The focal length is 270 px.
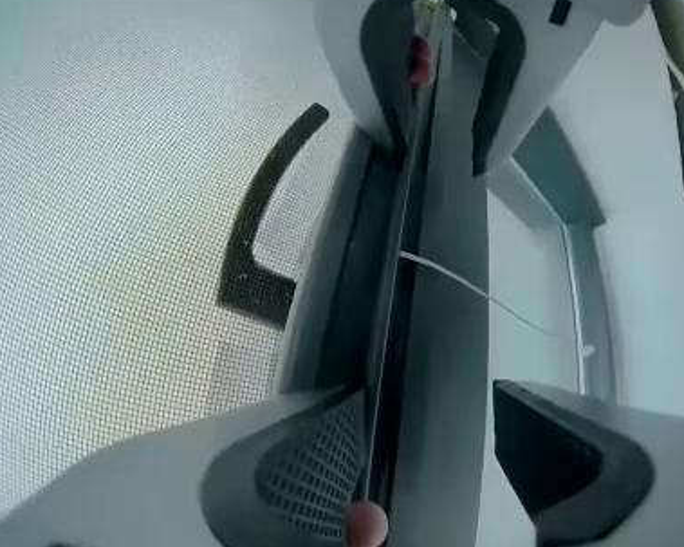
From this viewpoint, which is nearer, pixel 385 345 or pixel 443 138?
pixel 385 345

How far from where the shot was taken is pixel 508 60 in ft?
0.246

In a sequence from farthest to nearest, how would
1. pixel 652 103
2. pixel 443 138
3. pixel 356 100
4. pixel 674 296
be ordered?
pixel 674 296, pixel 652 103, pixel 443 138, pixel 356 100

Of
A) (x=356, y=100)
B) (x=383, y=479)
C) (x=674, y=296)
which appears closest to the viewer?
(x=383, y=479)

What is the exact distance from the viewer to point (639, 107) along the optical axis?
254mm

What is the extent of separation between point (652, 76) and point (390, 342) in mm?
609

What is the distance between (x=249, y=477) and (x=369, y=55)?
5.23 inches

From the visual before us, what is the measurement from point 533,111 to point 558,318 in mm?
643

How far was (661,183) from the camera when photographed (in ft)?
1.155

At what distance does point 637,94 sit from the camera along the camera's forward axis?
23.8cm

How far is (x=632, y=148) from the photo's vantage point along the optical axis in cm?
33.3

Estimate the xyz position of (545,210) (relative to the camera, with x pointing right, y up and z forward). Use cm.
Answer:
(55.0, 17.5, 59.5)

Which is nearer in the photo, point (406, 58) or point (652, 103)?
point (406, 58)

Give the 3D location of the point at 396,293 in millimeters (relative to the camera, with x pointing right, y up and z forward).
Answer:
(21, -8, 108)

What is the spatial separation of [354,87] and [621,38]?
491 mm

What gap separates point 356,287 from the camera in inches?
4.17

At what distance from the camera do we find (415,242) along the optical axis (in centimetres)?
11.6

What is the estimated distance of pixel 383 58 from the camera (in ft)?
0.324

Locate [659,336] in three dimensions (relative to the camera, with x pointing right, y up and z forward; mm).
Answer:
(706, -169, 347)

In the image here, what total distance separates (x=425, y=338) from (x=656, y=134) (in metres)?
0.694

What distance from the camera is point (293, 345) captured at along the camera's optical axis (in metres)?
0.094

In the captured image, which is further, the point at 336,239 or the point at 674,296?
the point at 674,296

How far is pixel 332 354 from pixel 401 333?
0.094ft
